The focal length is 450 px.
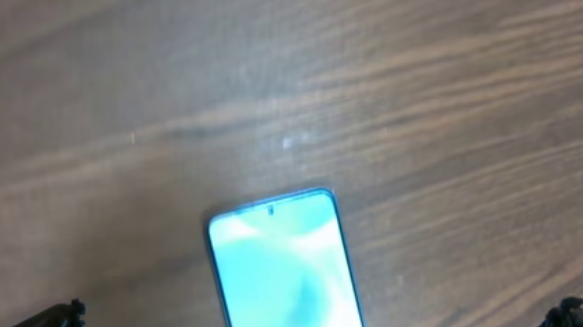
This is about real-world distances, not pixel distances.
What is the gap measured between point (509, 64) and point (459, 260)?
0.131 m

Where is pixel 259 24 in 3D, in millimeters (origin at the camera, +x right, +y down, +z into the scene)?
(-19, -81, 262)

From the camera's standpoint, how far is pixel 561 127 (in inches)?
11.58

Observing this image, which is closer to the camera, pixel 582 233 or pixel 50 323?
pixel 50 323

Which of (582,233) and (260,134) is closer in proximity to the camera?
(260,134)

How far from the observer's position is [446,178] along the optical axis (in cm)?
27.9

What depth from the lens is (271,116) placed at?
0.856 ft

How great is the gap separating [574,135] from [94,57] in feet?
0.994

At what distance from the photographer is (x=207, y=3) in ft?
0.844

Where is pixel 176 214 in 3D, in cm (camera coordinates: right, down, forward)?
(-6.4, 2.9, 25.0)

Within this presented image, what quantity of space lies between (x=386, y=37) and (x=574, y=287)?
207mm

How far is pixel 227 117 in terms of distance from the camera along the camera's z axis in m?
0.257

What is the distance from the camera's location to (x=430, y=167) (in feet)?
0.909

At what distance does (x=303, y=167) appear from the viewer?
0.263 meters

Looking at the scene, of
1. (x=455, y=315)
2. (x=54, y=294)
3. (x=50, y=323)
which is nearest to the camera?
(x=50, y=323)

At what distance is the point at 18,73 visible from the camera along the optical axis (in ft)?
0.786

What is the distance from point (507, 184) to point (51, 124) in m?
0.273

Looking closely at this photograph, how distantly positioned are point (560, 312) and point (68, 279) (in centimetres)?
23.3

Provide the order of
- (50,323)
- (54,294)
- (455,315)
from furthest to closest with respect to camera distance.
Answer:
(455,315)
(54,294)
(50,323)

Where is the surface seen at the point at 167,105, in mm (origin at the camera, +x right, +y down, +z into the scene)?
(-69, -32, 251)

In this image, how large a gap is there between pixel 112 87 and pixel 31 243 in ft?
0.307

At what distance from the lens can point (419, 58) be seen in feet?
0.912

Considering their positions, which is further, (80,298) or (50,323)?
(80,298)
